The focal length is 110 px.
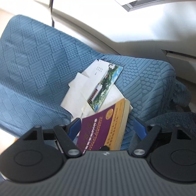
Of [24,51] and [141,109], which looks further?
[24,51]

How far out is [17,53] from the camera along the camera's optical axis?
382 millimetres

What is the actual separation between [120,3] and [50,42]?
333mm

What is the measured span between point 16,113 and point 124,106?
60.2 cm

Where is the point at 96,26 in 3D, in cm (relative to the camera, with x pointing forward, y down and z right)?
(43.0, -31.7, -1.4)

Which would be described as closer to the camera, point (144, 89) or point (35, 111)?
point (144, 89)

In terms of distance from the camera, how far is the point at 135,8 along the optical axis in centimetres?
20.6

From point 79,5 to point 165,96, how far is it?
1.328 ft

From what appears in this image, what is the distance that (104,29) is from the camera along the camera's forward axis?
0.426 meters

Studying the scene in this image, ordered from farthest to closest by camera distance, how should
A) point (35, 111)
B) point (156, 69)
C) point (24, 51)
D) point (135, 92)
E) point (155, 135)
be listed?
point (35, 111), point (24, 51), point (135, 92), point (156, 69), point (155, 135)

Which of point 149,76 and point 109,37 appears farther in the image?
point 109,37

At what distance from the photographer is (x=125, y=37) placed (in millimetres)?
403

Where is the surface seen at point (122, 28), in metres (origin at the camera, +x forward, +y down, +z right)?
(0.344, -0.252, 0.085)

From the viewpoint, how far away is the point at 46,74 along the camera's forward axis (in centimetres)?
46.4

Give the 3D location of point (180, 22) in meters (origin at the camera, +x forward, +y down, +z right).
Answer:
(0.150, -0.165, 0.176)

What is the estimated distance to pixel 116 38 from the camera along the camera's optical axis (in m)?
0.455

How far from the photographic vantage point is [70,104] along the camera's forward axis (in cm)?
53.3

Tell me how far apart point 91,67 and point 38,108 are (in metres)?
0.345

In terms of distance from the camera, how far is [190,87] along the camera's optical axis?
0.428 meters

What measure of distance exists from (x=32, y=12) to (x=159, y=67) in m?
0.743

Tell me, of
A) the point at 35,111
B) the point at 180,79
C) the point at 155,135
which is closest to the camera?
the point at 155,135

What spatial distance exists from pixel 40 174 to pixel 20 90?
1.750ft

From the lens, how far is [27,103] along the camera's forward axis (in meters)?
0.507
